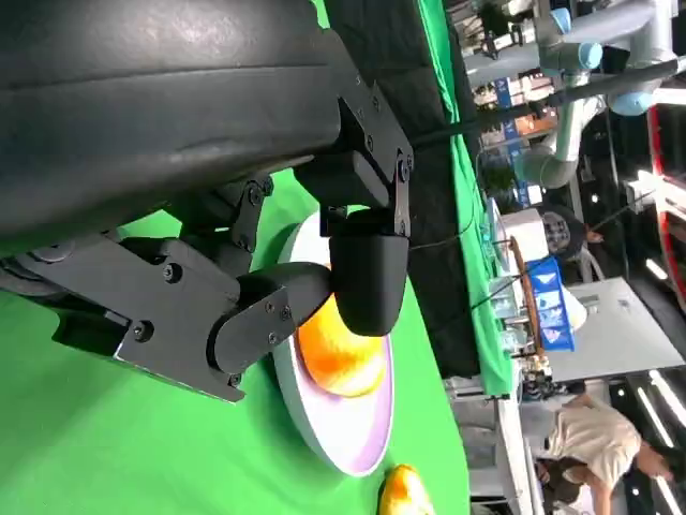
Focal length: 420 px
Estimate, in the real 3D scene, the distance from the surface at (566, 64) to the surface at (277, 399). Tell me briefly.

Straight line: 1460 millimeters.

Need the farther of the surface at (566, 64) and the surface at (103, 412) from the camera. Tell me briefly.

The surface at (566, 64) sits farther back.

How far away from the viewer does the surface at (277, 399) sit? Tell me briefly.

About 253 millimeters from the camera.

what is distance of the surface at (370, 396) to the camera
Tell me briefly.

Around 370 millimeters.

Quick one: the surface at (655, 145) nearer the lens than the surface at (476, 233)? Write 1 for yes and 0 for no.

0

